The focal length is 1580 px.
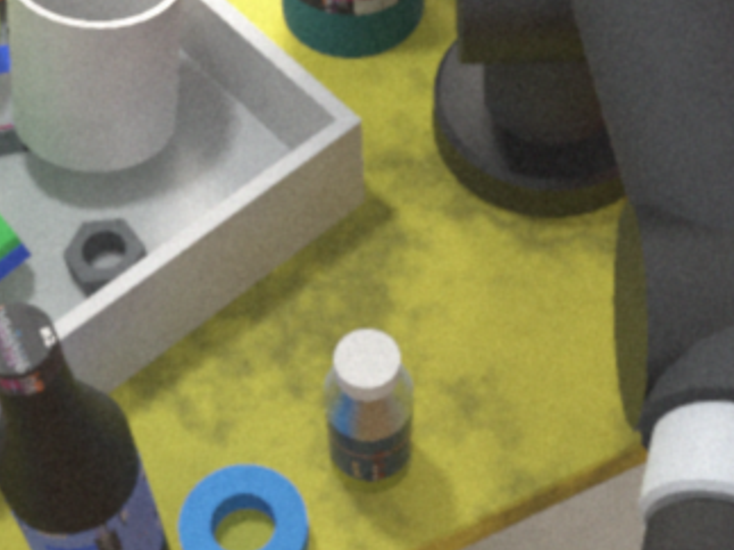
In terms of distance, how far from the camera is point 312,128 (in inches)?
33.79

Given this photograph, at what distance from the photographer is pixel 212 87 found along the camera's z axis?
3.047 feet

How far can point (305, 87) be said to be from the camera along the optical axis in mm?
836

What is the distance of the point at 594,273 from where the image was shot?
2.821 feet

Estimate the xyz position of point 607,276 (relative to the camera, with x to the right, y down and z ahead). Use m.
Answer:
(0.130, 0.001, 0.859)

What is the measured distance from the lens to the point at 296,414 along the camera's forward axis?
2.686 feet

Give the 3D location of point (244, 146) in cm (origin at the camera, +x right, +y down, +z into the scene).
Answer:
(-7.1, -7.4, 90.6)

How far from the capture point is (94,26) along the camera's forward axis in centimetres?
78.2

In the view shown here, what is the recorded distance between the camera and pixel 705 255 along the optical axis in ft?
2.149

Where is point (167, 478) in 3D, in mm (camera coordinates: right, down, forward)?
(-101, 103, 801)

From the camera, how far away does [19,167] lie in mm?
901

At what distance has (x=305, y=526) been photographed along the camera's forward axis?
766mm
